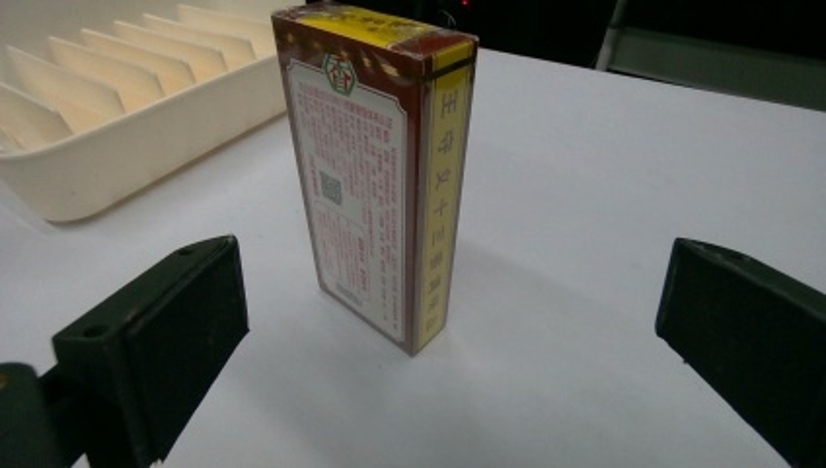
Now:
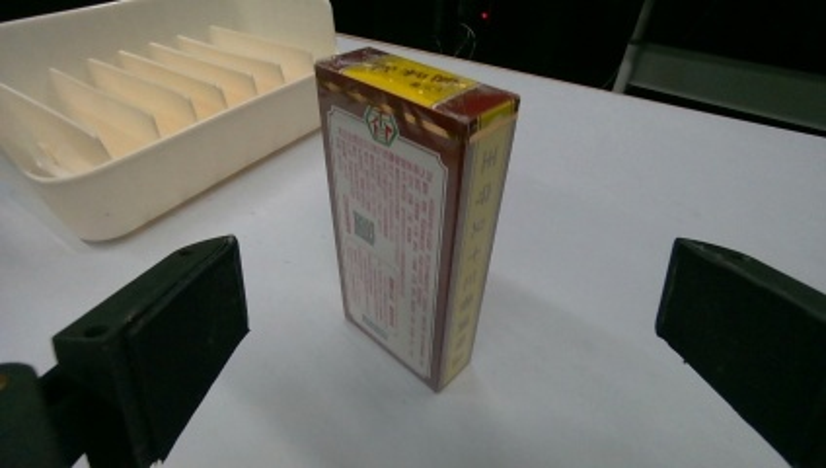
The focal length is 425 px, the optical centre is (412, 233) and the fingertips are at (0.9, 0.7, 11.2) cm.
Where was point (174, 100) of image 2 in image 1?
[139, 76]
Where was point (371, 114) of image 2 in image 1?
[329, 62]
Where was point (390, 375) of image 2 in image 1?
[365, 342]
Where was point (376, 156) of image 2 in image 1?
[337, 108]
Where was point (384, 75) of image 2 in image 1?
[341, 22]
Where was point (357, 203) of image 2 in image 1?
[323, 162]
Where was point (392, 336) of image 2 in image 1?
[365, 301]
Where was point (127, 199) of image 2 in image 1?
[93, 177]
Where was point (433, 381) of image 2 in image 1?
[408, 345]
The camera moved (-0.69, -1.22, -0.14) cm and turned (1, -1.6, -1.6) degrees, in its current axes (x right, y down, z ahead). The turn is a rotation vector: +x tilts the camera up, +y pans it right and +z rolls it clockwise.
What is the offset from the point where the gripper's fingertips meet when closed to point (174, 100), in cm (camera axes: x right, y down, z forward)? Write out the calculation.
Same point in image 1: (139, 76)
Lens distortion: small
With the camera's turn undone = (139, 76) rotated by (-1, 1.6, 1.6) degrees = (161, 80)
Disparity in y = 80 − 100 = -20 px
Pixels from centre = 80 − 233 = -153 px
Depth = (focal length × move down − pixels from centre × move ahead) ÷ disparity = (425 × (-1.22) − (-153) × (-0.14)) ÷ (-20) = (-518.5 − 21.42) ÷ (-20) = -539.92 ÷ (-20) = 27.0 cm
Right of the camera ≈ -15.3 cm
Down from the camera ≈ -8.5 cm
From the fingertips = (right, down, depth) − fingertips = (-15.3, -8.5, 27.0) − (0.9, 0.7, 11.2) = (-16.2, -9.2, 15.8) cm
Would closing now pinch that exact spot? no
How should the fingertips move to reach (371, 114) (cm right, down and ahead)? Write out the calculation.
Same point in image 1: (329, 62)
Lens distortion: small
With the camera's turn undone = (329, 62) rotated by (-1, 1.6, 1.6) degrees = (346, 69)
Disparity in y = 69 − 114 = -45 px
Pixels from centre = 69 − 233 = -164 px
Depth = (focal length × move down − pixels from centre × move ahead) ÷ disparity = (425 × (-1.22) − (-164) × (-0.14)) ÷ (-45) = (-518.5 − 22.96) ÷ (-45) = -541.46 ÷ (-45) = 12.0 cm
Right of the camera = (x − centre x) × depth ÷ focal length = (371 − 412) × 12.0 ÷ 425 = -1.2 cm
Down from the camera = (y − centre y) × depth ÷ focal length = (114 − 233) × 12.0 ÷ 425 = -3.4 cm
From the fingertips = (right, down, depth) − fingertips = (-1.2, -3.4, 12.0) − (0.9, 0.7, 11.2) = (-2.1, -4.1, 0.8) cm
Would closing now pinch that exact spot? no
